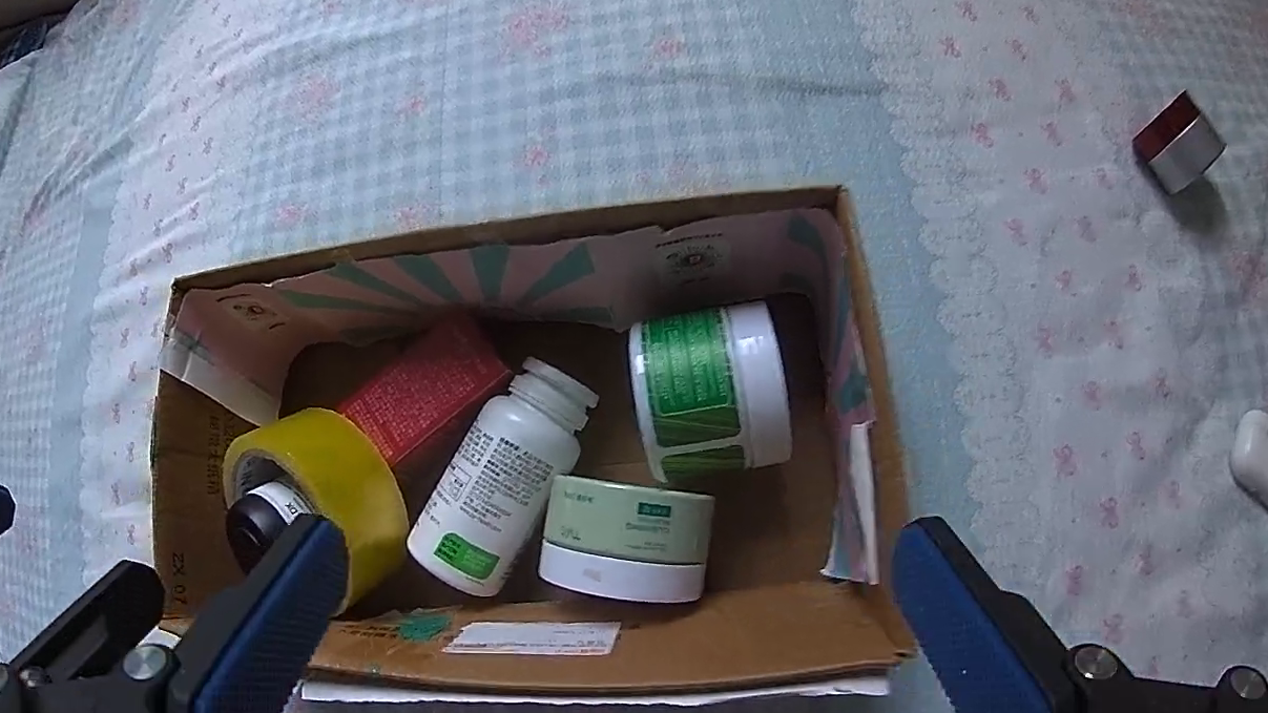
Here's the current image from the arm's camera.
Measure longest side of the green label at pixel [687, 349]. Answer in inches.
Around 2.0 in
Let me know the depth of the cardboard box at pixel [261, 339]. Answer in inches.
Around 12.5 in
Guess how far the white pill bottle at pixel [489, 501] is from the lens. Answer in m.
Around 0.265 m
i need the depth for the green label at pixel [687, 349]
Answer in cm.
Around 24.2 cm
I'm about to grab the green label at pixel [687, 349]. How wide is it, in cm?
Around 3.2 cm
